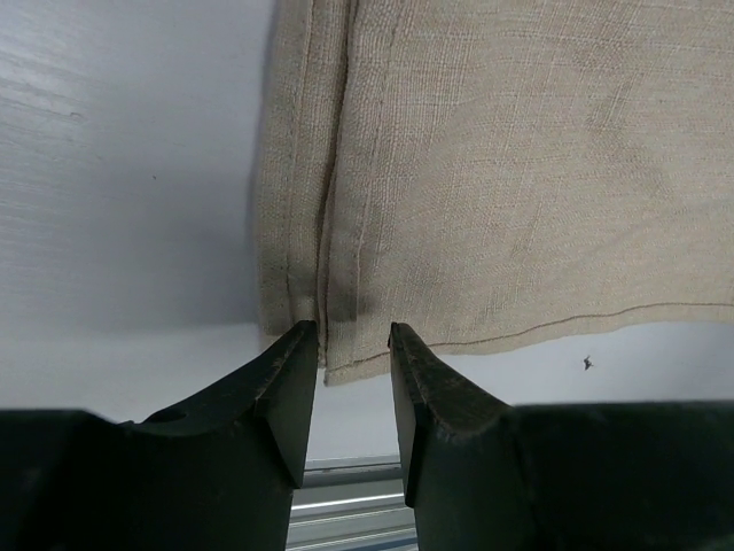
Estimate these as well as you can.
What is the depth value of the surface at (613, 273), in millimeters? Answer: 194
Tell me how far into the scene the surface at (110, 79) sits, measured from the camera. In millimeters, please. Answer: 97
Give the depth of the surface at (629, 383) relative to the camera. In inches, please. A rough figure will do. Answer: 11
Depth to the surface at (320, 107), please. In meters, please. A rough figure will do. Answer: 0.11
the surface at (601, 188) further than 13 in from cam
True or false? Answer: False.
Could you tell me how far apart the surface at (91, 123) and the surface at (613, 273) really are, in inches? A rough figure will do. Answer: 8
